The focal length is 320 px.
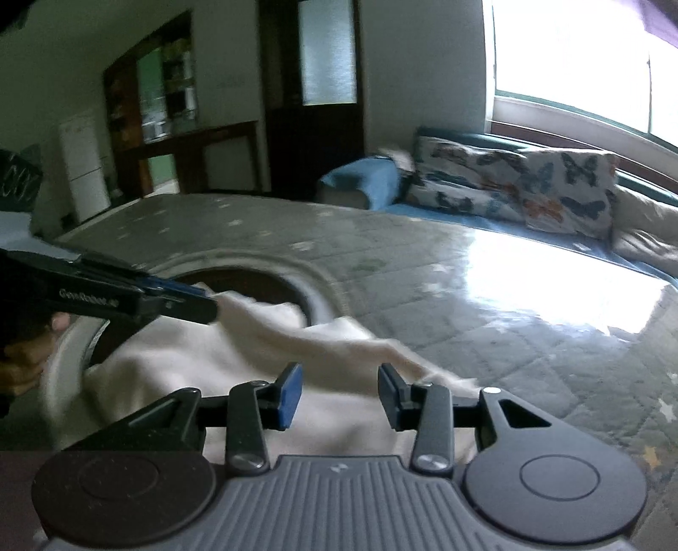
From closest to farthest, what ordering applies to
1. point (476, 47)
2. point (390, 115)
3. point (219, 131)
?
point (476, 47), point (390, 115), point (219, 131)

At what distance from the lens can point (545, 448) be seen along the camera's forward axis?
0.170ft

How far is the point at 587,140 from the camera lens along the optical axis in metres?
1.569

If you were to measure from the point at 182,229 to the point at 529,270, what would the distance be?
0.527 metres

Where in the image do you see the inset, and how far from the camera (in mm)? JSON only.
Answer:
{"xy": [263, 284], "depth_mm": 326}

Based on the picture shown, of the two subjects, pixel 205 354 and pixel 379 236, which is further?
pixel 379 236

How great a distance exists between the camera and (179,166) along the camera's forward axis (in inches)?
109.08

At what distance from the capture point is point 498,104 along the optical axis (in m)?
1.819

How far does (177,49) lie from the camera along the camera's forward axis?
7.125ft

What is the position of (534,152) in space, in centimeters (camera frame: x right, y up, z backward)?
(100.3, 73.7, -127.6)

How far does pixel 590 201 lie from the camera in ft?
3.866

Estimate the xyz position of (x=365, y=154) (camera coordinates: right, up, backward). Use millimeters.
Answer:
(169, 954, -1977)

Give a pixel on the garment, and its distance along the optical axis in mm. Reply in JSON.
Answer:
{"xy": [212, 360], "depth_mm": 191}

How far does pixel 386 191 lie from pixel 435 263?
1.155 m

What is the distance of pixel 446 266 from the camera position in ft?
1.109

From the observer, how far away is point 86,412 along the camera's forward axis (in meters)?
0.181

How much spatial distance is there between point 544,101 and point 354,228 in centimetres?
244.8

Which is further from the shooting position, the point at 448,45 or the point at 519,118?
the point at 519,118

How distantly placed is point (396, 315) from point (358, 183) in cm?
107.3
